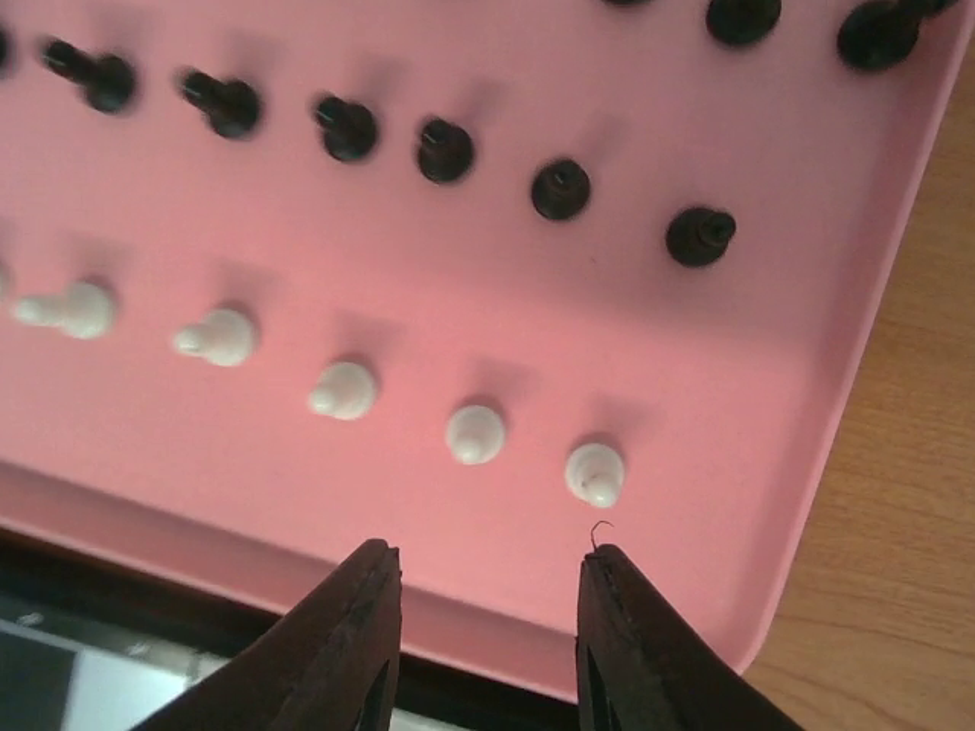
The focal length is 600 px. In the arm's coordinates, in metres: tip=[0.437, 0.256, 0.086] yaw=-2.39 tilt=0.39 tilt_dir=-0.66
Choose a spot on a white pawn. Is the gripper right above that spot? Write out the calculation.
White pawn: pixel (83, 312)
Going straight down, the gripper lands at: (514, 471)
Offset right in the picture ≈ -0.118 m
Offset up in the picture ≈ 0.043 m
Picture right, in the arm's axes = (cos(yaw), sin(yaw)) = (cos(-2.39), sin(-2.39)) = (-0.731, -0.683)
Picture up, in the arm's axes = (-sin(yaw), cos(yaw)) = (0.683, -0.731)
Move = offset right × picture right + offset up × picture up = -0.118 × (-0.731, -0.683) + 0.043 × (0.683, -0.731) = (0.116, 0.049) m
Target = tip + move = (0.437, 0.256) + (0.116, 0.049) = (0.553, 0.305) m
Length of the move = √(0.116² + 0.049²) = 0.126 m
Lined up (within 0.02 m)? 0.126 ≥ 0.02, so no
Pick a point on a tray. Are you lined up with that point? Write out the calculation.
Tray: pixel (191, 471)
Going straight down, the gripper lands at: (514, 471)
Offset right in the picture ≈ -0.094 m
Offset up in the picture ≈ -0.002 m
Picture right, in the arm's axes = (cos(yaw), sin(yaw)) = (cos(-2.39), sin(-2.39)) = (-0.731, -0.683)
Picture up, in the arm's axes = (-sin(yaw), cos(yaw)) = (0.683, -0.731)
Move = offset right × picture right + offset up × picture up = -0.094 × (-0.731, -0.683) + (-0.002) × (0.683, -0.731) = (0.067, 0.066) m
Target = tip + move = (0.437, 0.256) + (0.067, 0.066) = (0.504, 0.322) m
Length of the move = √(0.067² + 0.066²) = 0.094 m
Lined up (within 0.02 m)? 0.094 ≥ 0.02, so no
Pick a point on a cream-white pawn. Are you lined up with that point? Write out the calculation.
Cream-white pawn: pixel (346, 392)
Going straight down, the gripper lands at: (514, 471)
Offset right in the picture ≈ -0.043 m
Offset up in the picture ≈ 0.023 m
Picture right, in the arm's axes = (cos(yaw), sin(yaw)) = (cos(-2.39), sin(-2.39)) = (-0.731, -0.683)
Picture up, in the arm's axes = (-sin(yaw), cos(yaw)) = (0.683, -0.731)
Move = offset right × picture right + offset up × picture up = -0.043 × (-0.731, -0.683) + 0.023 × (0.683, -0.731) = (0.047, 0.013) m
Target = tip + move = (0.437, 0.256) + (0.047, 0.013) = (0.484, 0.269) m
Length of the move = √(0.047² + 0.013²) = 0.049 m
Lined up (within 0.02 m)? 0.049 ≥ 0.02, so no
